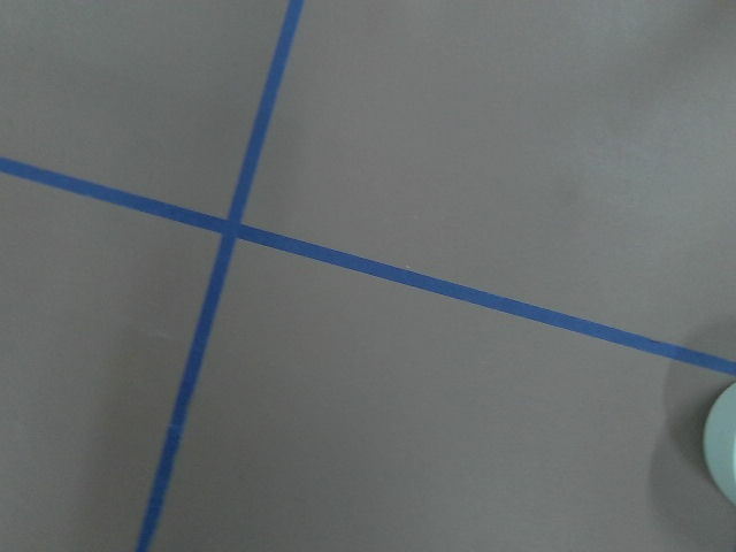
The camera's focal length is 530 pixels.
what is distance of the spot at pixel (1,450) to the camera Maybe 34.9 cm.
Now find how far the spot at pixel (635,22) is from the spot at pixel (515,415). Looks like 29.8 cm.
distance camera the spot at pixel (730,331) I'd estimate 38.0 cm.
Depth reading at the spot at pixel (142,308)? Close to 35.9 cm.
